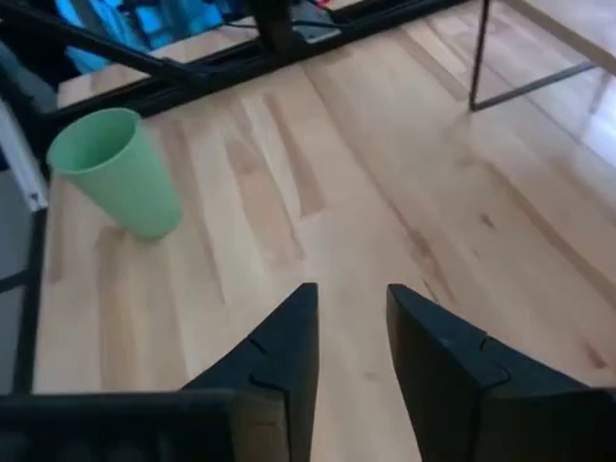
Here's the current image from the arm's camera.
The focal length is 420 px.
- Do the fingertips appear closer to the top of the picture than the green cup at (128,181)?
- No.
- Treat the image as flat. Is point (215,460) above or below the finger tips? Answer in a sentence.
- Point (215,460) appears below the finger tips in the image.
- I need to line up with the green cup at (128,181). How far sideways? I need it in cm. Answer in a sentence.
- To line the gripper up with the green cup at (128,181), it needs to move 18.8 cm to the left.
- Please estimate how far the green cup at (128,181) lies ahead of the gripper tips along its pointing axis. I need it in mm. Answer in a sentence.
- In the gripper's forward direction, the gap from the tips to the green cup at (128,181) measures 276 mm.
